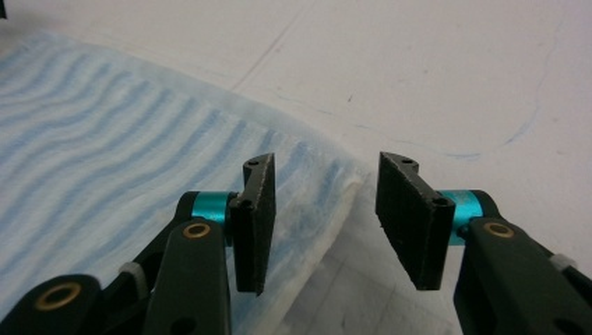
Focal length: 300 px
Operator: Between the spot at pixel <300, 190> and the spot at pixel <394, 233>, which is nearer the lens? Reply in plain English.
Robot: The spot at pixel <394, 233> is the nearer one.
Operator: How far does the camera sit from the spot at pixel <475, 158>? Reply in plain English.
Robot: Maybe 123 millimetres.
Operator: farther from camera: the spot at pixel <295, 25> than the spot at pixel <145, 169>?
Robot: yes
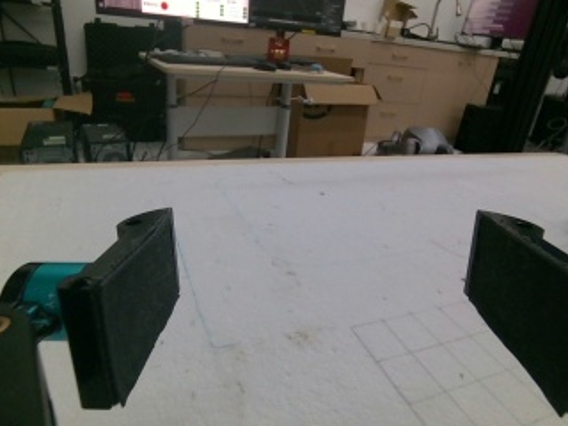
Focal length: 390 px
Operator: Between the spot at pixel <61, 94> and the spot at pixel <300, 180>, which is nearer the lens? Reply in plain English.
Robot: The spot at pixel <300, 180> is the nearer one.
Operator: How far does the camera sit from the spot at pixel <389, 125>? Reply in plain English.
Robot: Maybe 2940 millimetres.
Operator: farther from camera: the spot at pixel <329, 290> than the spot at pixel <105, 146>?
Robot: no
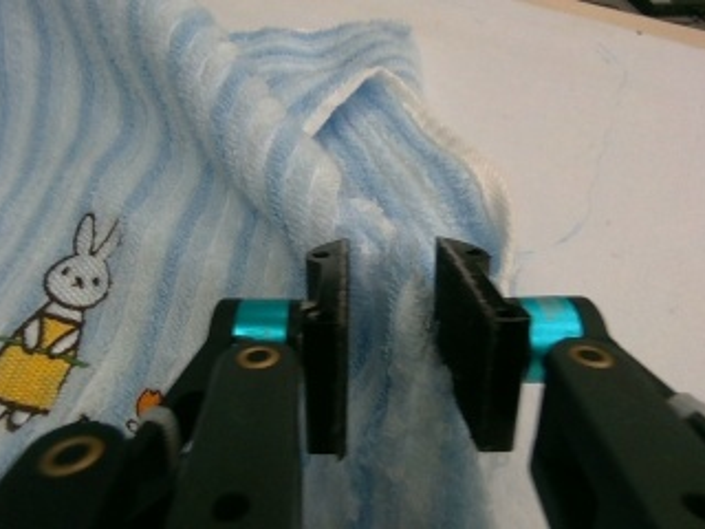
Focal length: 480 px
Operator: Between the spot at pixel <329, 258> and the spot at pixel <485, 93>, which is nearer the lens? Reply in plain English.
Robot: The spot at pixel <329, 258> is the nearer one.
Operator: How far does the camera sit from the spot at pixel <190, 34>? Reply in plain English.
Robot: Maybe 153 millimetres.
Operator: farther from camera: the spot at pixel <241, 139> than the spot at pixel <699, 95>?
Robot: no
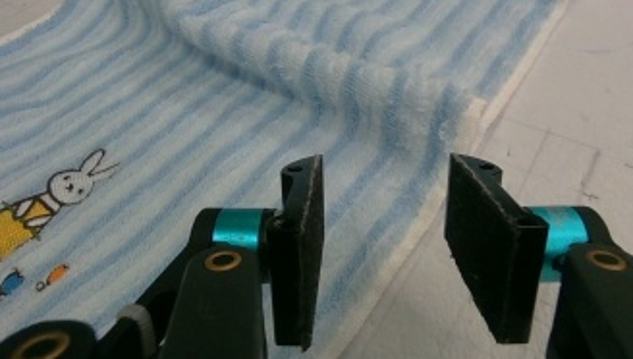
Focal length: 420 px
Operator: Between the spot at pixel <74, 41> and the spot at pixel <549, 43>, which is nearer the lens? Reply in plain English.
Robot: The spot at pixel <549, 43> is the nearer one.
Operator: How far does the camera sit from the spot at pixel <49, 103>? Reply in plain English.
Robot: Maybe 219 millimetres.
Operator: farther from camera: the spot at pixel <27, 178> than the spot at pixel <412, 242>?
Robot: yes
